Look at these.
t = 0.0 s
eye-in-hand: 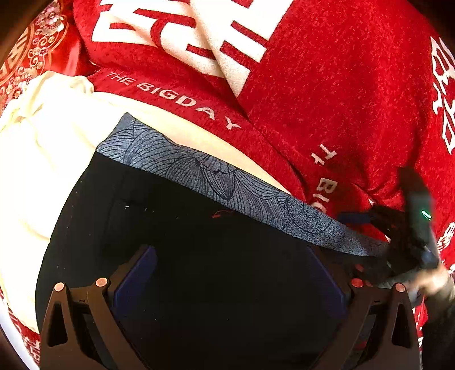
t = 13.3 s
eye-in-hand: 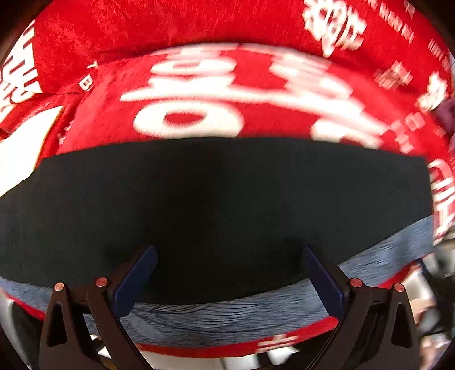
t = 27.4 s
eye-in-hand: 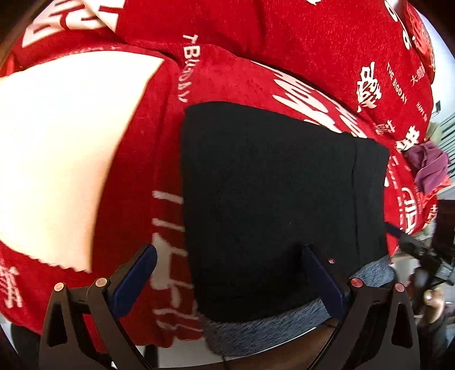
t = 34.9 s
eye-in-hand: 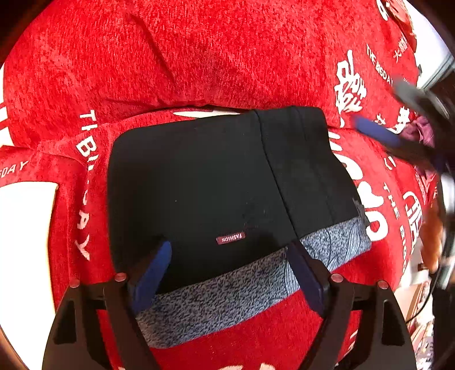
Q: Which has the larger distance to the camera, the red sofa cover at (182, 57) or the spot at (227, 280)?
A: The red sofa cover at (182, 57)
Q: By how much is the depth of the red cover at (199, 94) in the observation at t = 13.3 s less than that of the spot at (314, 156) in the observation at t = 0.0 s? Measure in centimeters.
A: 10.2 centimetres
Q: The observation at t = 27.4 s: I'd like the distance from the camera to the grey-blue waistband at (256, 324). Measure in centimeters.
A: 8.4 centimetres
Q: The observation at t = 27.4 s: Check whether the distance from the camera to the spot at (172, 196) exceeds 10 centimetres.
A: Yes
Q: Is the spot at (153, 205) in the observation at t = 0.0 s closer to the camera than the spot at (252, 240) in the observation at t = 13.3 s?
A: No
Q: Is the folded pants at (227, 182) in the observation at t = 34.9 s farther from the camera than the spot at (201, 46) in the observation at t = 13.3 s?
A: No
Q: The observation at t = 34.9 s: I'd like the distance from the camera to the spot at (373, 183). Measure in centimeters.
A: 30.3 centimetres
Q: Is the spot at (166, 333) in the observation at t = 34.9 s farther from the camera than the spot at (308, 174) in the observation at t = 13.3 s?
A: No
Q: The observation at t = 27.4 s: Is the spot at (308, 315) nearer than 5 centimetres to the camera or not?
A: No
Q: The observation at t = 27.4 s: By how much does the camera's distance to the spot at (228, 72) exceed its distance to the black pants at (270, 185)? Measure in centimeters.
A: 15.2 centimetres
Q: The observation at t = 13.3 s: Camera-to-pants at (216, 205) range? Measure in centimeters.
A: 11.7 centimetres
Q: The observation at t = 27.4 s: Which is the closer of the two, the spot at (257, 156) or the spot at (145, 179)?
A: The spot at (257, 156)
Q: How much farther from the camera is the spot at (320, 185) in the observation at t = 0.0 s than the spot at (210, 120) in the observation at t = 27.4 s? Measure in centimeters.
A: 12.3 centimetres
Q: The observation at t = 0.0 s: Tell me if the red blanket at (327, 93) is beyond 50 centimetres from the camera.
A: No
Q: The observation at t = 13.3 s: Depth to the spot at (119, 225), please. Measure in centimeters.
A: 10.8 centimetres
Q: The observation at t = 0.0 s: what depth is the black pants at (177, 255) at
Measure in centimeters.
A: 13.0 centimetres
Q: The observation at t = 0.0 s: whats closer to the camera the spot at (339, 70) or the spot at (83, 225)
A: The spot at (83, 225)
